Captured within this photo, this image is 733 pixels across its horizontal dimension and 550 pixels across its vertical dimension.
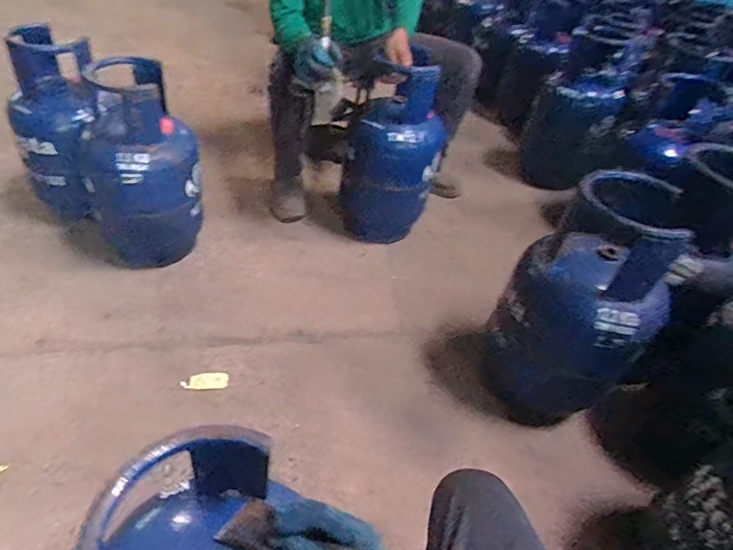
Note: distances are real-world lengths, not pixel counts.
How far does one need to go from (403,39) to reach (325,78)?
0.766ft

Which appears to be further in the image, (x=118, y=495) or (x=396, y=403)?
(x=396, y=403)

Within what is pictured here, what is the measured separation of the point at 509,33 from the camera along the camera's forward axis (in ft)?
8.48

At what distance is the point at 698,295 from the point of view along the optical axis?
3.731 ft

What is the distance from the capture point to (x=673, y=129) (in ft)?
6.29

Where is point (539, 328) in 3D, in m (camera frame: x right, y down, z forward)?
(0.364, 0.113, 1.059)

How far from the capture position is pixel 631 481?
1.11 m

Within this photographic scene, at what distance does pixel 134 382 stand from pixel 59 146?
0.70m

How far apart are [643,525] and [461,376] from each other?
1.537 feet

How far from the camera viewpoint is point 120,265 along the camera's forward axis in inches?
54.75

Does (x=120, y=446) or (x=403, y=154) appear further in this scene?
(x=403, y=154)

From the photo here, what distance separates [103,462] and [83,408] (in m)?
0.14

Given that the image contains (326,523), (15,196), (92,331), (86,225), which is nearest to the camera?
(326,523)

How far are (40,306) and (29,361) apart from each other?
19.9 cm

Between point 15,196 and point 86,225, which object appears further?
point 15,196

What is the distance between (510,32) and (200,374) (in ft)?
7.87

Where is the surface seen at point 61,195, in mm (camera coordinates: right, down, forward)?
(-880, -230, 1299)

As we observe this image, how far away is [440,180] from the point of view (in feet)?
6.31

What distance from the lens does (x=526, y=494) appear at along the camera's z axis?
110.6 cm

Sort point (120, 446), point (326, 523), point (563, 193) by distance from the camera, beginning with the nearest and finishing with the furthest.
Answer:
point (326, 523), point (120, 446), point (563, 193)

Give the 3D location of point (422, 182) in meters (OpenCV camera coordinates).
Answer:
(0.167, -0.286, 1.501)

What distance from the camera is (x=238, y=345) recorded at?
1.21 m

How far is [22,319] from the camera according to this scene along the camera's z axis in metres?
1.14
